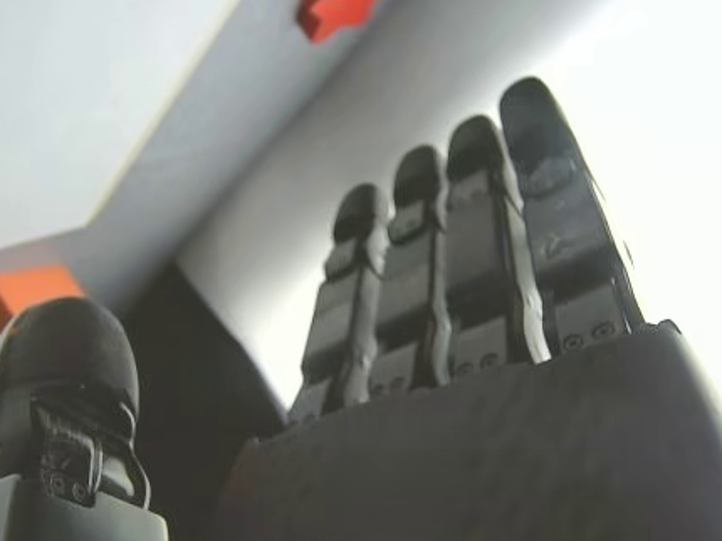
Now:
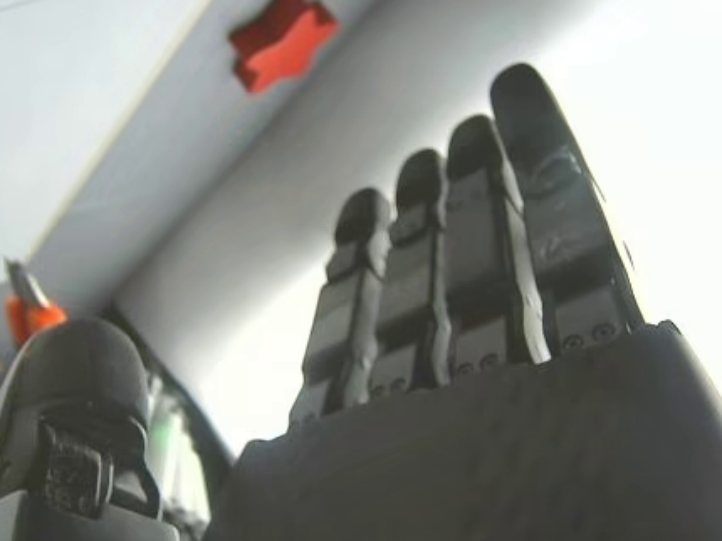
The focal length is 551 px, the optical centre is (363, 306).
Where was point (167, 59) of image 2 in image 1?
[233, 4]
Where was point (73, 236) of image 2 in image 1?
[140, 187]
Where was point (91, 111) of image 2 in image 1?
[162, 56]
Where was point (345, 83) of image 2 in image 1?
[404, 34]
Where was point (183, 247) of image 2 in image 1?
[242, 205]
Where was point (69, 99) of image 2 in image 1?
[143, 43]
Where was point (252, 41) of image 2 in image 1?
out of view
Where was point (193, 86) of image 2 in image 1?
[257, 34]
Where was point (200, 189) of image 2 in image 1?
[259, 145]
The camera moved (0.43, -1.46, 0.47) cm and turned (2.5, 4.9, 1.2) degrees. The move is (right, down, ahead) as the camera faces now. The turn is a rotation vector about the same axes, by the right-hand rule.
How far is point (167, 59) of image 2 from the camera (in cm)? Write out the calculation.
Match in image 1: (233, 4)
Lens distortion: small
With the camera's turn undone = (233, 4) rotated by (-2.5, -4.9, -1.2) degrees = (180, 31)
Disparity in y = 31 - 59 = -28 px
Pixels from centre = 31 - 306 = -275 px
Depth = (focal length * move down - pixels from centre * move ahead) / disparity = (551 * (-1.46) - (-275) * 0.47) / (-28) = (-804.46 - (-129.25)) / (-28) = -675.21 / (-28) = 24.1 cm
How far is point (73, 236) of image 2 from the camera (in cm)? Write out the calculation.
Match in image 1: (140, 187)
Lens distortion: small
With the camera's turn undone = (140, 187) rotated by (-2.5, -4.9, -1.2) degrees = (83, 213)
Disparity in y = 213 - 236 = -23 px
Pixels from centre = 213 - 306 = -93 px
Depth = (focal length * move down - pixels from centre * move ahead) / disparity = (551 * (-1.46) - (-93) * 0.47) / (-23) = (-804.46 - (-43.71)) / (-23) = -760.75 / (-23) = 33.1 cm
